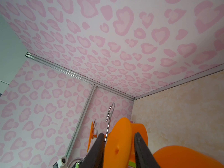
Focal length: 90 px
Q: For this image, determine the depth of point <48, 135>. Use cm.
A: 69.7 cm
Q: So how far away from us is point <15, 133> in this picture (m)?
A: 0.659 m
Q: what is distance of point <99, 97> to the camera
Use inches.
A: 33.8 in
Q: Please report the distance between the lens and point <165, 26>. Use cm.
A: 28.7 cm
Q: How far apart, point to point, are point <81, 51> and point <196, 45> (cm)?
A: 53.8 cm
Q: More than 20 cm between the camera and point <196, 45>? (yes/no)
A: yes
